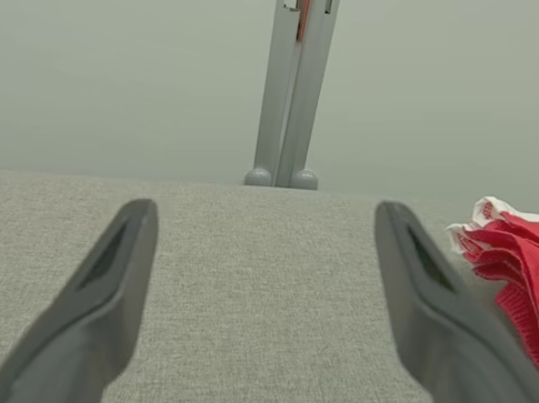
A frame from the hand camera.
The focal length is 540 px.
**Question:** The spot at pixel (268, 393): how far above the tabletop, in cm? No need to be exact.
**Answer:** ~0 centimeters

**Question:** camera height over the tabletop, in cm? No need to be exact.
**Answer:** ~20 centimeters

